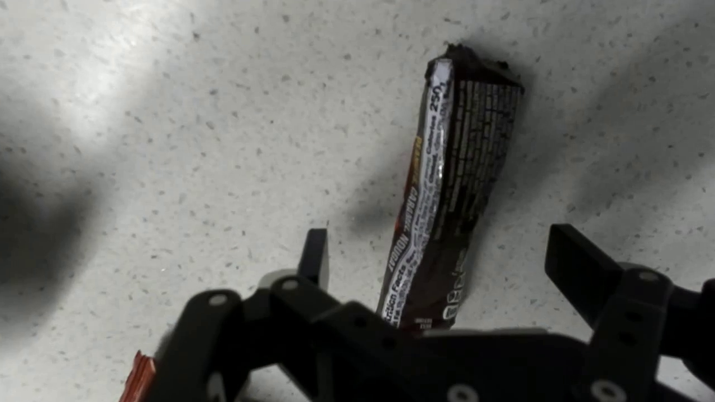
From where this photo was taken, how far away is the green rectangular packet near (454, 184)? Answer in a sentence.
The camera is separated from the green rectangular packet near (454, 184) by 14.6cm.
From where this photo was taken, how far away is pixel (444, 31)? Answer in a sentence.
The camera is separated from pixel (444, 31) by 15.2cm.
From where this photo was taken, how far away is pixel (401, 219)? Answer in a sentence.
The camera is separated from pixel (401, 219) by 17.3cm.
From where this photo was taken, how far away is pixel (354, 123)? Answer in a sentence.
The camera is separated from pixel (354, 123) by 16.4cm.
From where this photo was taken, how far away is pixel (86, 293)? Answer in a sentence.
The camera is separated from pixel (86, 293) by 18.6cm.
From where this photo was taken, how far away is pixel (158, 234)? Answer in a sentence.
The camera is separated from pixel (158, 234) by 17.7cm.
